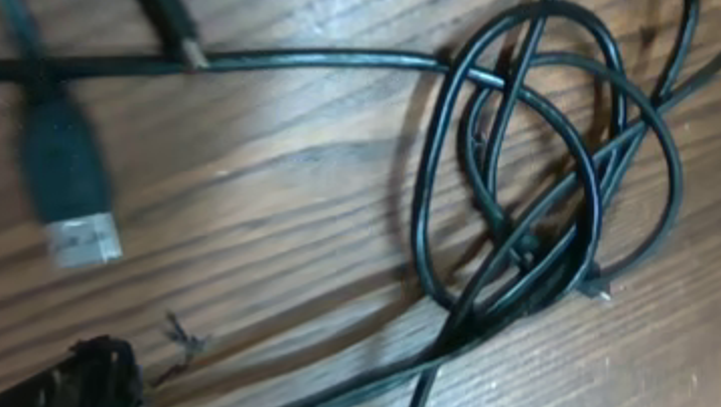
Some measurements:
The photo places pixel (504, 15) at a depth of 0.175 meters.
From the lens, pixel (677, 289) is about 0.215 meters away.
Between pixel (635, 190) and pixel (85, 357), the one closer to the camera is pixel (85, 357).
